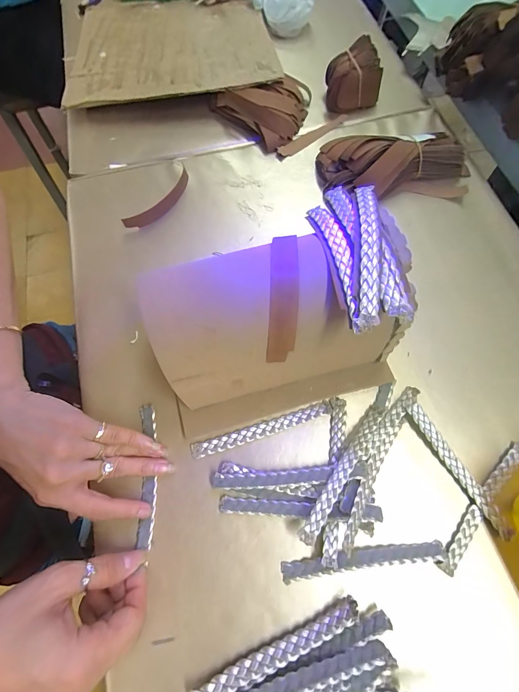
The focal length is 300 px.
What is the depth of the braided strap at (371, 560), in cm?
24.6
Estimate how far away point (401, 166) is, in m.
0.341
